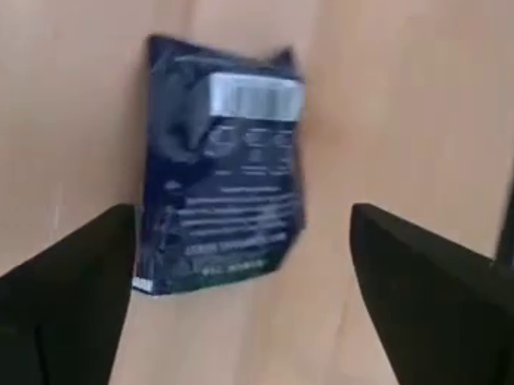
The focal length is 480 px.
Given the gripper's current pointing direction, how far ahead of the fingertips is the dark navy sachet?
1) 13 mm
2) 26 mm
2
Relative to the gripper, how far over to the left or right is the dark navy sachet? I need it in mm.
4 mm left.
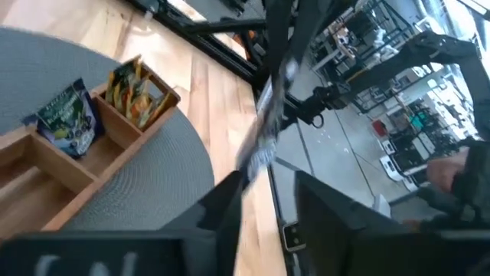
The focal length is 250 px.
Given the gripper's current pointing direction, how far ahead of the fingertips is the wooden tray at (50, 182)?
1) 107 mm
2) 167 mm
1
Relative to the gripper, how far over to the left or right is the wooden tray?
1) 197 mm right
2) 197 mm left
2
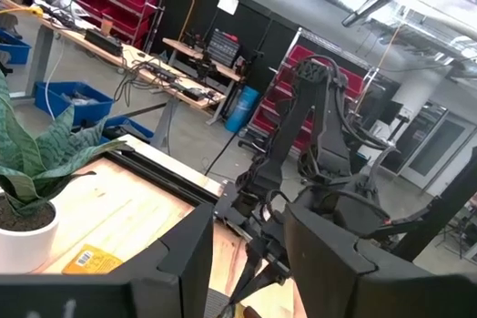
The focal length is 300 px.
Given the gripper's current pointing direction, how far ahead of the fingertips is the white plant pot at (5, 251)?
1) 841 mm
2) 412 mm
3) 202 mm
3
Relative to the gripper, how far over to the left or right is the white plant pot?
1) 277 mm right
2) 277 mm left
2
